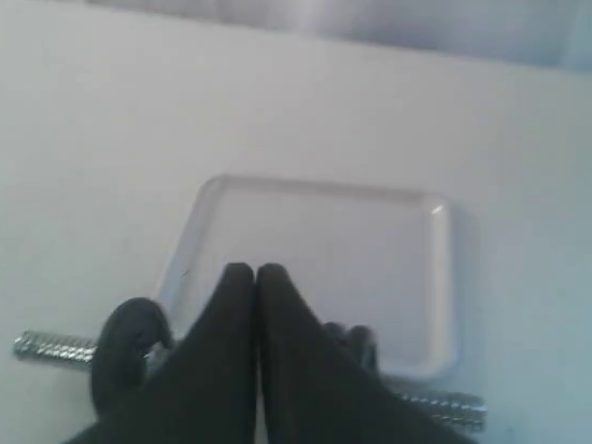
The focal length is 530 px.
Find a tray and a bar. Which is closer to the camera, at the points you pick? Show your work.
Tray: pixel (334, 239), depth ≈ 53.0 cm
Bar: pixel (55, 348), depth ≈ 47.1 cm
Comparison: 47.1 < 53.0
Closer: bar
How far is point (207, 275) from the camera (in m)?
0.52
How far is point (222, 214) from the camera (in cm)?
56.6
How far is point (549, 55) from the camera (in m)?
0.64
